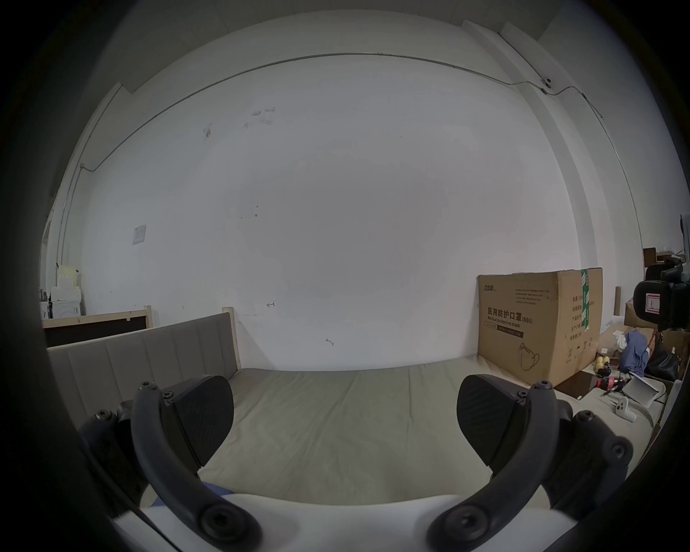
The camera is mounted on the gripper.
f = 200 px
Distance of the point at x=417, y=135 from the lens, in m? 1.126 m.
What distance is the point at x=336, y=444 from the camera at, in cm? 48.3 cm.
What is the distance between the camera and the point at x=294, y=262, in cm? 113.2 cm.
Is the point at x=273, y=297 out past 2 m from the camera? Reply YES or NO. NO.
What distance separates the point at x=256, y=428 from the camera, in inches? 21.2 in.
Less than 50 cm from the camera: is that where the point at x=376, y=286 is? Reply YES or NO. NO.
